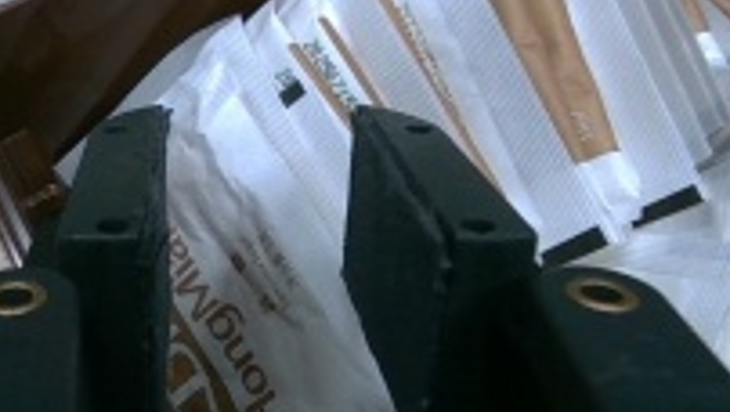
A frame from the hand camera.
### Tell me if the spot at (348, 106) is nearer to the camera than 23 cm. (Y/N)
Y

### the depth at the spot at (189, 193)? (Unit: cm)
Maybe 11.8 cm.

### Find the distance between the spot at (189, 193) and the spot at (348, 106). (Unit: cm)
Close to 2.9 cm.

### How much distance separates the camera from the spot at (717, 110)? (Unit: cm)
Depth: 11.8 cm.

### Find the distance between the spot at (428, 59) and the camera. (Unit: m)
Estimated at 0.131 m.

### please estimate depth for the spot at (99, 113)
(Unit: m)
Depth: 0.144 m.

